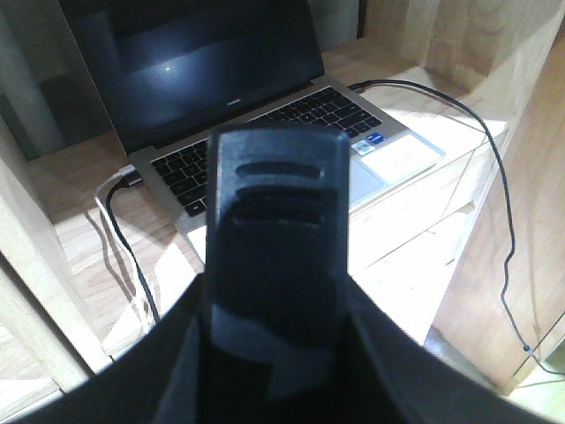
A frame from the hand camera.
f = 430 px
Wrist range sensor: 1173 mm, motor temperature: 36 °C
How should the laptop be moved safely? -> Unplug its cables first, then lift it by its base rather than by the screen.
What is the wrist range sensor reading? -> 1173 mm
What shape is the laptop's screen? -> A flat rectangle
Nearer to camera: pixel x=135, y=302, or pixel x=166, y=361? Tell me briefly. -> Pixel x=166, y=361.
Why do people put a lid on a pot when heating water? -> A lid keeps the heat in, so the water boils sooner.
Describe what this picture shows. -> An open laptop with a dark screen sits on a light wood-look surface with cables on both sides, and a dark ribbed part of the gripper is in the foreground.
